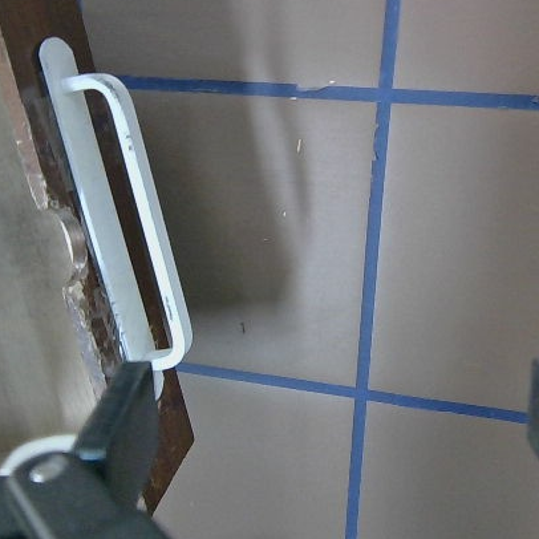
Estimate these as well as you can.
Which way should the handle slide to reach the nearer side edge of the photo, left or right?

left

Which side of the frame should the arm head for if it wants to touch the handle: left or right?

left

